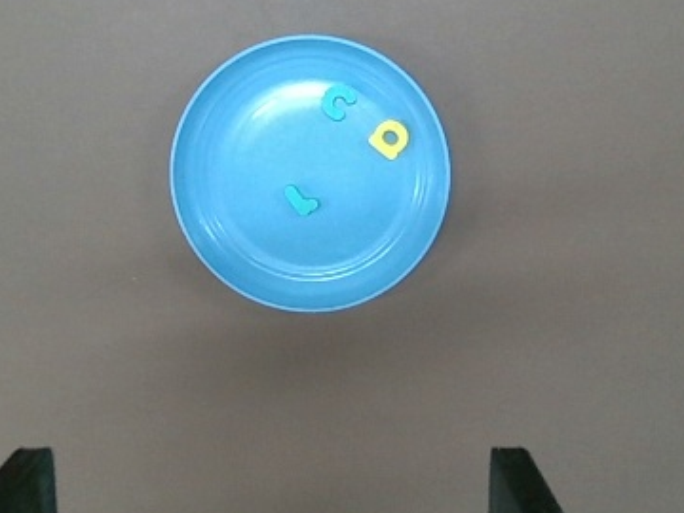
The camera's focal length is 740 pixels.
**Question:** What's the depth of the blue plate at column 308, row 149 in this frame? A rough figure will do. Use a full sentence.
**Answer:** From the viewpoint of this photo, the blue plate at column 308, row 149 is 21 inches away.

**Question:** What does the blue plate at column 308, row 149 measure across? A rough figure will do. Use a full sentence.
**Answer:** The real width of the blue plate at column 308, row 149 is roughly 8 inches.

